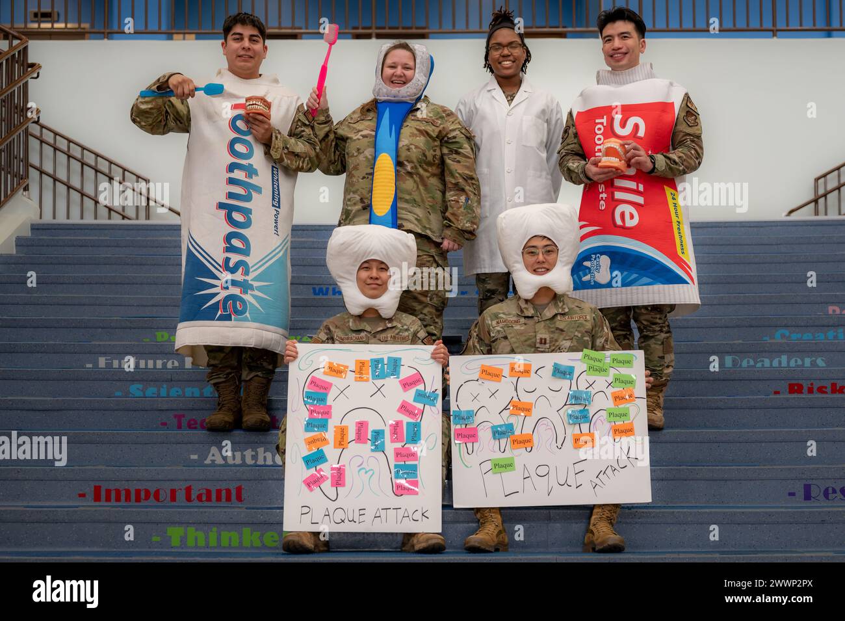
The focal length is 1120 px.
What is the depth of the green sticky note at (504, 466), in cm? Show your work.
Endpoints: (491, 466), (515, 463)
Actual span ≈ 8.9 cm
Span in pixels = √((515 - 491)² + (466 - 463)²) = 24 px
Depth = focal length × actual span / span in pixels = 1120 × 8.9 / 24 = 415.3 cm
